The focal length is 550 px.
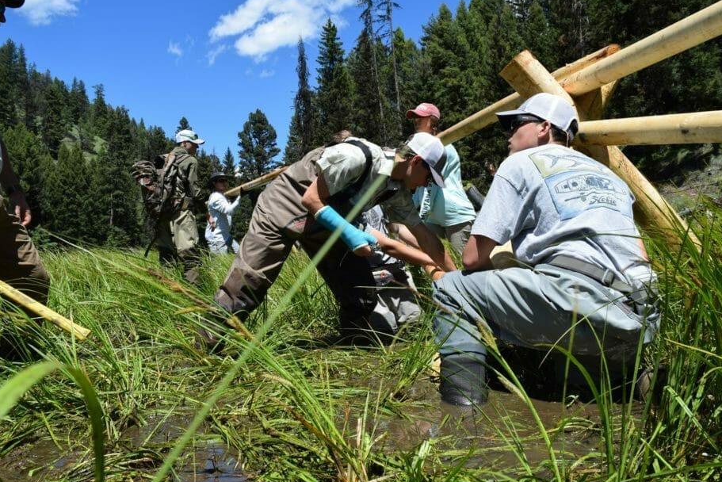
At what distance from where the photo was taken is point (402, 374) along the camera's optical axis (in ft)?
8.27

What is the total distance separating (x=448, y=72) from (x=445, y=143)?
147 ft

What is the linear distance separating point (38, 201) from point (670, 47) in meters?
86.4

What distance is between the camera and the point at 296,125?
5254cm

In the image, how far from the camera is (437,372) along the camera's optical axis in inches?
99.4

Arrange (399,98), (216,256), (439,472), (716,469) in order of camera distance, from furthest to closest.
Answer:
(399,98) > (216,256) > (439,472) > (716,469)

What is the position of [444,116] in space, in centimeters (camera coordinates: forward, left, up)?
(4297, -650, 969)

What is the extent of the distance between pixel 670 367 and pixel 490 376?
50.8 inches

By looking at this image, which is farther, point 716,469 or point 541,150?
point 541,150

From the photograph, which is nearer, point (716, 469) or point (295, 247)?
point (716, 469)

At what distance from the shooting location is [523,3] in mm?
64951

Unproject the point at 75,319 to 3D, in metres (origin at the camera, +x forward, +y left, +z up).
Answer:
(2.85, 1.46, -0.40)

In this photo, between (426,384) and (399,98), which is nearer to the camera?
(426,384)

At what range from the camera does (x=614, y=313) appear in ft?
6.66

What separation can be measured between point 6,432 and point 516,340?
202 centimetres

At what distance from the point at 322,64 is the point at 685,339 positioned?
222 ft

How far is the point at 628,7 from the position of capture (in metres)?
26.4

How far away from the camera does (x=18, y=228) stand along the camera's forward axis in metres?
3.08

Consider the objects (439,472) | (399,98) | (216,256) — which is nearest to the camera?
(439,472)

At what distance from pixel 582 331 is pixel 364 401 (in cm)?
93

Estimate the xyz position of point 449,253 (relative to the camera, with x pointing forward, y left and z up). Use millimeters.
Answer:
(4760, -769, -106)

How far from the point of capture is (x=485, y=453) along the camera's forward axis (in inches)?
67.2

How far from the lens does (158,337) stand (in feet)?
7.96
